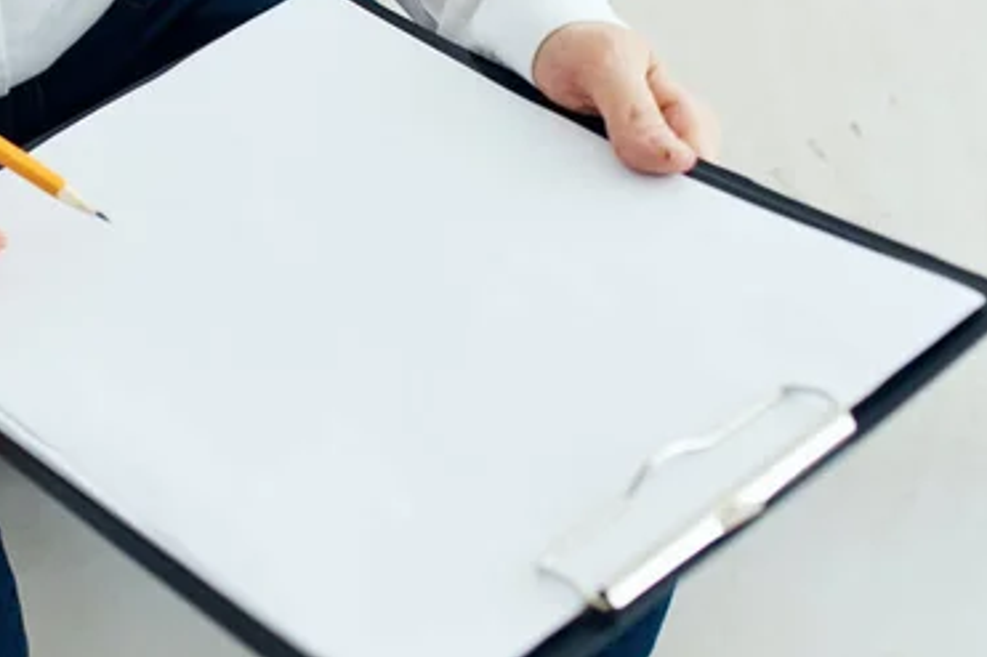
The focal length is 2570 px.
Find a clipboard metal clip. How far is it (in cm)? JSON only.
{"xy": [703, 525], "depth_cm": 72.2}
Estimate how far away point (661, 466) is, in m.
0.746
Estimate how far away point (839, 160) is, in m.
1.114
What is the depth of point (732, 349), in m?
0.786
